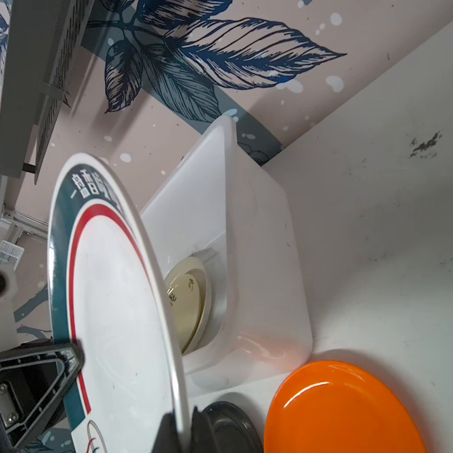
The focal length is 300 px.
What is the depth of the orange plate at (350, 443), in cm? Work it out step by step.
Real size ≈ 14.8 cm
Opposite edges: (264, 443), (422, 443)
Size in the image = 422 - 264 = 158 px
Distance from the camera = focal length * real size / size in the image = 300 * 14.8 / 158 = 28.1 cm
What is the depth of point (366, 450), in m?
0.252
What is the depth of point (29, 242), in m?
0.861
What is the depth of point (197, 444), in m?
0.076
